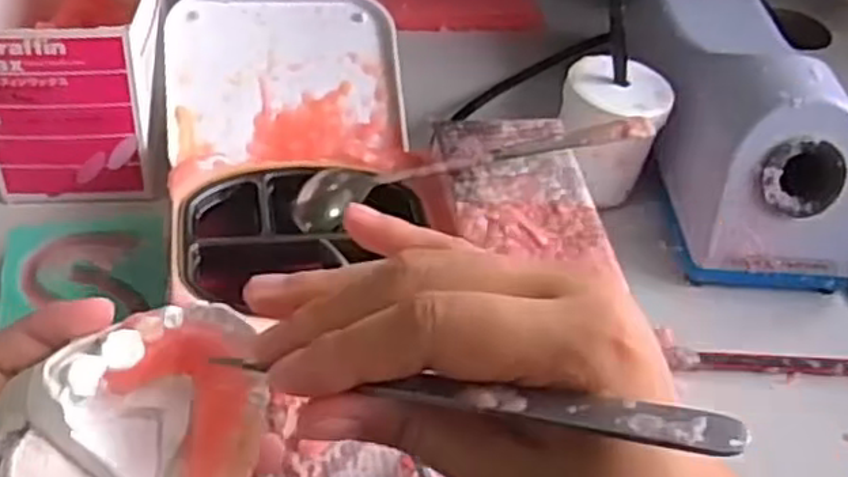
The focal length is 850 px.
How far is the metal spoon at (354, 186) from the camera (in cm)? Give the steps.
Edge pixels: (295, 225), (643, 120)
Real size across the line of sight ≈ 17.0 cm
Size in the image = √((643 − 295)² + (225 − 120)²) = 363 px
Distance from the camera = focal length × real size ÷ size in the image = 850 × 17.0 ÷ 363 = 39.8 cm
